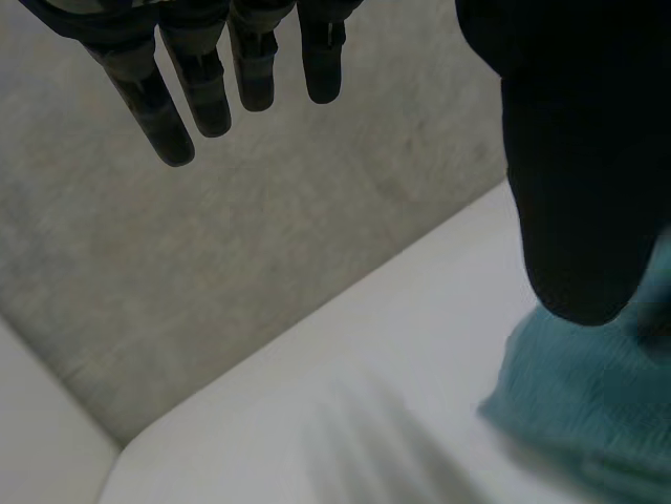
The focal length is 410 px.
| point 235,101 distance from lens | 620 mm |
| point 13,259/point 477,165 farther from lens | point 477,165 |
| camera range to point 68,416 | 575 mm |
